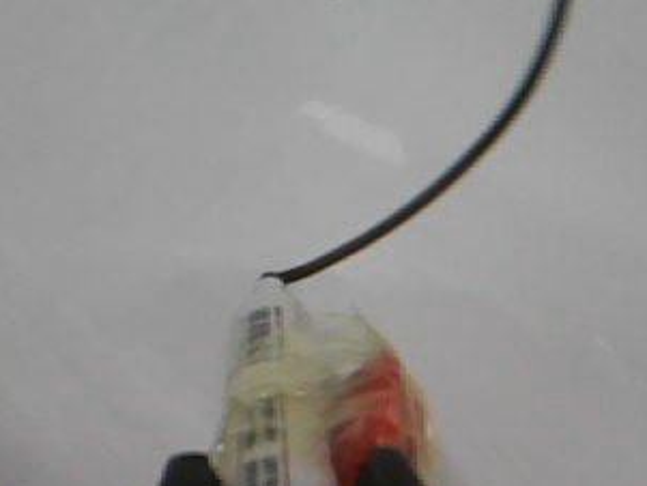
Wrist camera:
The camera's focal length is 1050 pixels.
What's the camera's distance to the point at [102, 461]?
22.4 centimetres
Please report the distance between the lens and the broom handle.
no broom handle in this image
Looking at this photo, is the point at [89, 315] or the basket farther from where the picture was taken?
can't see any basket
